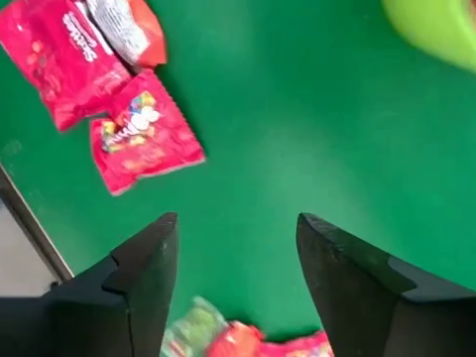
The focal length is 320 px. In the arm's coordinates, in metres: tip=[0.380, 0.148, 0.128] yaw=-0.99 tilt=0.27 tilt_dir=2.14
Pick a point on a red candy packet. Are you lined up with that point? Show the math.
Red candy packet: pixel (145, 145)
Spot straight below the gripper: (280, 143)
Offset right in the picture: about -0.091 m
Offset up in the picture: about -0.002 m
Picture right, in the arm's axes = (cos(yaw), sin(yaw)) = (cos(-0.99), sin(-0.99)) = (0.549, -0.836)
Picture up, in the arm's axes = (-sin(yaw), cos(yaw)) = (0.836, 0.549)
Move = offset right * picture right + offset up * picture up = -0.091 * (0.549, -0.836) + (-0.002) * (0.836, 0.549) = (-0.052, 0.075) m
Goal = tip + move = (0.380, 0.148) + (-0.052, 0.075) = (0.328, 0.223) m
Length of the move = sqrt((-0.052)^2 + 0.075^2) = 0.091 m
Lined up (within 0.02 m)? 0.091 >= 0.02, so no
